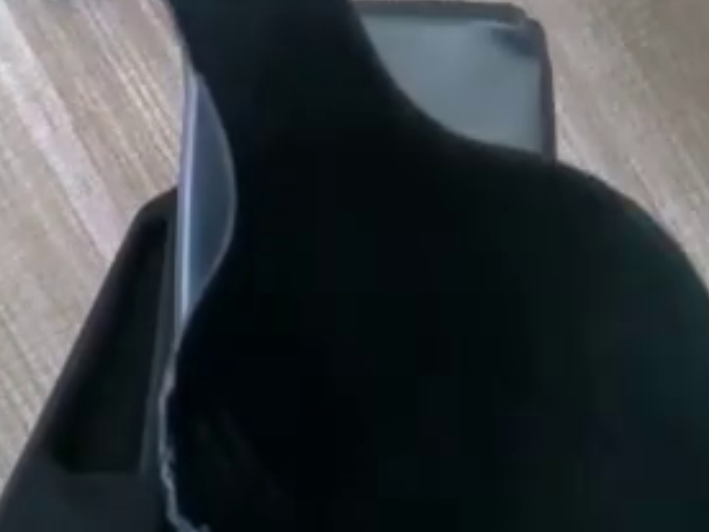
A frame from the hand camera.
The surface at (155, 101) lies at roughly 20.9 cm from the camera.
The surface at (8, 75) lies at roughly 20.4 cm from the camera.
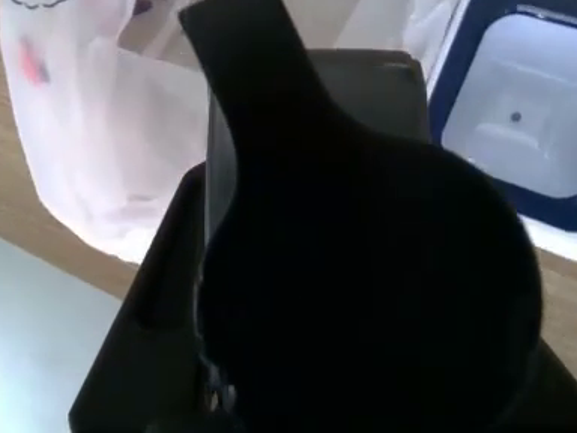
The surface at (179, 116) lies at roughly 29.5 cm from the camera.
The surface at (41, 116) lies at roughly 25.1 cm from the camera.
